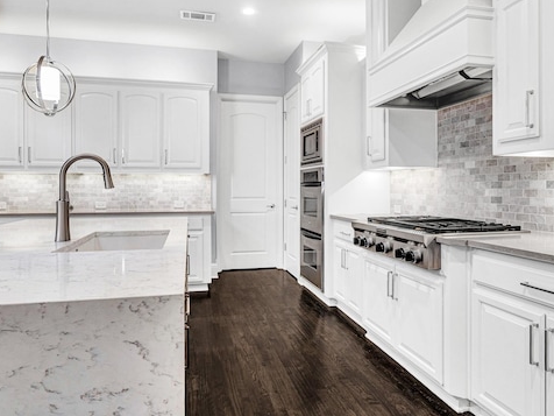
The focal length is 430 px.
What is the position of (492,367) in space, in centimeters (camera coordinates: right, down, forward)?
(96, 71, 197)

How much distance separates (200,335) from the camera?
3304 millimetres

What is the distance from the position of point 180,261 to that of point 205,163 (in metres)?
3.68

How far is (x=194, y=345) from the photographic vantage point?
10.1 feet

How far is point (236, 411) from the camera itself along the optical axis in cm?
220

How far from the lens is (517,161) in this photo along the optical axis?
2.55 metres

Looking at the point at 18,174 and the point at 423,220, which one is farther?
the point at 18,174

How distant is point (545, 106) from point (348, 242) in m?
1.94

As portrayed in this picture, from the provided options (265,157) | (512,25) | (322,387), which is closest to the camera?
(512,25)

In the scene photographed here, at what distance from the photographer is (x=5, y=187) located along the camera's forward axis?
4.82m

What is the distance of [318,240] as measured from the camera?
4.21 metres

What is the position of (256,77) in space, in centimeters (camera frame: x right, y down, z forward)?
(-27, -173, 571)

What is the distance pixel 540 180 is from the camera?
7.93ft

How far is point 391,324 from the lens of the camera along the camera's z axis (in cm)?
277

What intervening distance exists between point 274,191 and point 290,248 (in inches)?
32.5

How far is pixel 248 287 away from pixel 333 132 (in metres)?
1.98

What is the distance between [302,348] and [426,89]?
1.95 metres

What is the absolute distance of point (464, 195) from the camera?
304cm

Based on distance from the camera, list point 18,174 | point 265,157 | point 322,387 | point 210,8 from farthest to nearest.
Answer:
point 265,157
point 18,174
point 210,8
point 322,387

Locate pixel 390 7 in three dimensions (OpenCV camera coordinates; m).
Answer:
(0.83, -1.46, 3.15)

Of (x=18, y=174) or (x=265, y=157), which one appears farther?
(x=265, y=157)

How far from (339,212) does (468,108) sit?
4.83 ft
